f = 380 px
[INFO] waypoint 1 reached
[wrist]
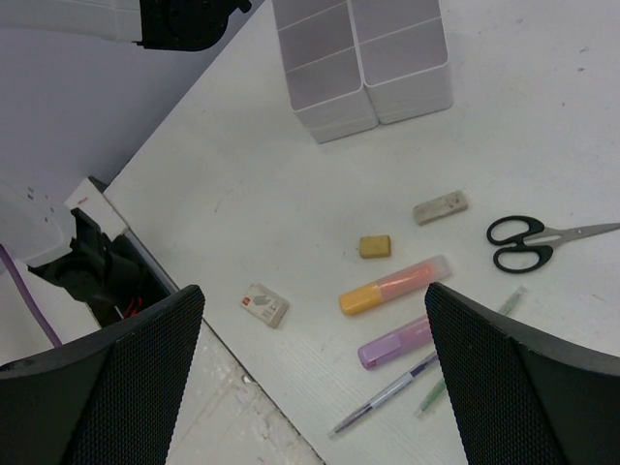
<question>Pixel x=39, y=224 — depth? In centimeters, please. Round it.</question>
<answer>Approx. 38 cm.</answer>
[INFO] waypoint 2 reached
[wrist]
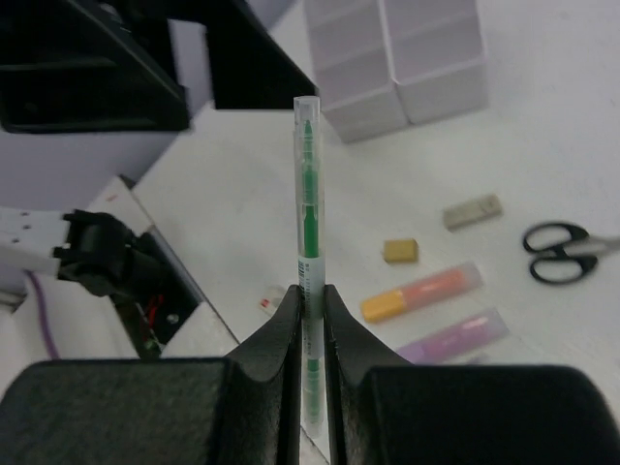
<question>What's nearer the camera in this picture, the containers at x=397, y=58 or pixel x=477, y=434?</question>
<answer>Pixel x=477, y=434.</answer>
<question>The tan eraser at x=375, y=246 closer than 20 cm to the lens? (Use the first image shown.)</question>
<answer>No.</answer>
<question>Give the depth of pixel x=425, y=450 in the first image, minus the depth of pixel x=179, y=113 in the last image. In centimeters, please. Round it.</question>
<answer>20 cm.</answer>
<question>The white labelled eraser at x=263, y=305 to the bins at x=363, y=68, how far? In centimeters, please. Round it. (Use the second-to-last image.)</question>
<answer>Approx. 29 cm.</answer>
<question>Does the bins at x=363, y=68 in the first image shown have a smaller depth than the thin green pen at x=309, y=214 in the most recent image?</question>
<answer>No.</answer>
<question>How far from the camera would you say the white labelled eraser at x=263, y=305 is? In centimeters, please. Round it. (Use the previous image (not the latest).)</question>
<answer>Approx. 44 cm.</answer>
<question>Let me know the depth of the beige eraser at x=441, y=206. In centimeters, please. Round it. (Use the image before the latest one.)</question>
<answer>Approx. 40 cm.</answer>
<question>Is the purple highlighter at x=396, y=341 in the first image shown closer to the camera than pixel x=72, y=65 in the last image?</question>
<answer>No.</answer>
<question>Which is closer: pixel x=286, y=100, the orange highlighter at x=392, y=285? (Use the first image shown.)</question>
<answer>The orange highlighter at x=392, y=285.</answer>
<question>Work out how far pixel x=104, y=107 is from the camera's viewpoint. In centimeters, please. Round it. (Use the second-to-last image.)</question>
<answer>Approx. 67 cm.</answer>
